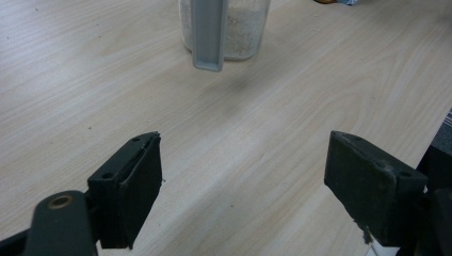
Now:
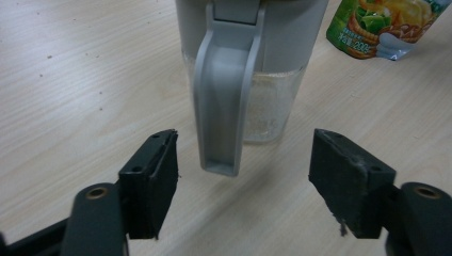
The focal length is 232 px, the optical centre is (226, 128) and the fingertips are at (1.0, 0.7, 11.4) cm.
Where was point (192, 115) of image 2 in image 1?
[181, 41]
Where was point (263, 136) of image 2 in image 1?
[241, 53]
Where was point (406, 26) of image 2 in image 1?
out of view
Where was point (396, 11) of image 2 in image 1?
out of view
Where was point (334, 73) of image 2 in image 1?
[301, 13]
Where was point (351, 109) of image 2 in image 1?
[313, 39]
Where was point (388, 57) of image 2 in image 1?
[346, 2]
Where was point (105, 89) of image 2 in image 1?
[101, 21]
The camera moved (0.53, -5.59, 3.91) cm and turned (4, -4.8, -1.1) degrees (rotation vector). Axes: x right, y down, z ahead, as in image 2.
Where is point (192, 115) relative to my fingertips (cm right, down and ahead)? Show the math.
Match in image 1: (181, 41)
Lens distortion: small
Corrected for the turn = (181, 41) rotated by (-4, 4.8, 1.1) degrees = (203, 59)
Parallax in y = 59 - 115 = -56 px
Pixels from centre = 59 - 128 = -69 px
Depth = (focal length × move down - pixels from centre × move ahead) / parallax = (232 × (-5.59) - (-69) × 3.91) / (-56) = (-1296.88 - (-269.79)) / (-56) = -1027.09 / (-56) = 18.3 cm
Right of the camera = (x - centre x) × depth / focal length = (192 - 226) × 18.3 / 232 = -2.7 cm
Down from the camera = (y - centre y) × depth / focal length = (115 - 128) × 18.3 / 232 = -1.0 cm
Offset = (right, down, depth) - fingertips = (-2.7, -1.0, 18.3) - (1.0, 0.7, 11.4) = (-3.7, -1.7, 6.9) cm
Between the fingers? no
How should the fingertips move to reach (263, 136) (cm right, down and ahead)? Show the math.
Match in image 1: (241, 53)
Lens distortion: small
Corrected for the turn = (241, 53) rotated by (-4, 4.8, 1.1) degrees = (261, 70)
Parallax in y = 70 - 136 = -66 px
Pixels from centre = 70 - 128 = -58 px
Depth = (focal length × move down - pixels from centre × move ahead) / parallax = (232 × (-5.59) - (-58) × 3.91) / (-66) = (-1296.88 - (-226.78)) / (-66) = -1070.1 / (-66) = 16.2 cm
Right of the camera = (x - centre x) × depth / focal length = (263 - 226) × 16.2 / 232 = 2.6 cm
Down from the camera = (y - centre y) × depth / focal length = (136 - 128) × 16.2 / 232 = 0.6 cm
Offset = (right, down, depth) - fingertips = (2.6, 0.6, 16.2) - (1.0, 0.7, 11.4) = (1.6, -0.1, 4.8) cm
Between the fingers? no
